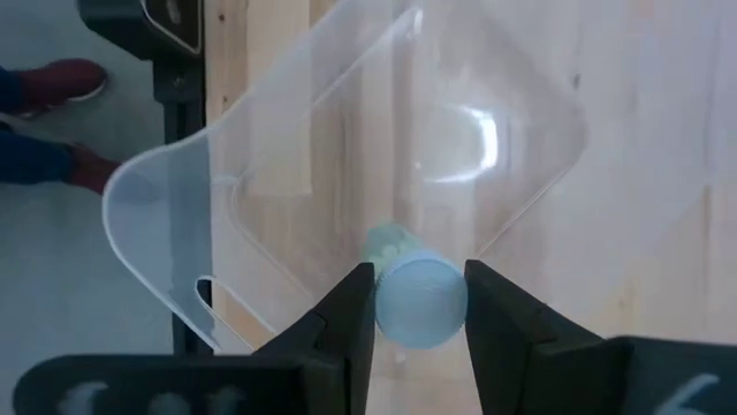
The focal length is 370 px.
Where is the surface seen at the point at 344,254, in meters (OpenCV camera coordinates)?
(-0.017, 0.025, 0.207)

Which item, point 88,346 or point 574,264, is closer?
point 574,264

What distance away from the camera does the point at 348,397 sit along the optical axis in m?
0.071

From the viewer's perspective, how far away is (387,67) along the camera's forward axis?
20.0 cm

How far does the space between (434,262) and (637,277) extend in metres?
0.178

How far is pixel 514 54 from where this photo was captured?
20.1 cm

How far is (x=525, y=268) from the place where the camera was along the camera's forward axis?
209 millimetres

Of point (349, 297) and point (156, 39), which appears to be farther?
point (156, 39)

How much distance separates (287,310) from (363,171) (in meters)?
0.088

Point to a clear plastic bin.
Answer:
[288,150]

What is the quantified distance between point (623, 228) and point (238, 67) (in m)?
0.229

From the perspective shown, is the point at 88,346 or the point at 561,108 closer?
the point at 561,108

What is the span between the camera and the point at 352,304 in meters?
0.077

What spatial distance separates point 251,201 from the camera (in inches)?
8.02

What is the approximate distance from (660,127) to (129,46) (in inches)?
10.58

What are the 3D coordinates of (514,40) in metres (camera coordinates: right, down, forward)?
(0.075, -0.090, 0.200)

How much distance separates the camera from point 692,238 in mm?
209

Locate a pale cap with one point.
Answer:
(420,302)

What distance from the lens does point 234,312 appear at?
0.208 metres
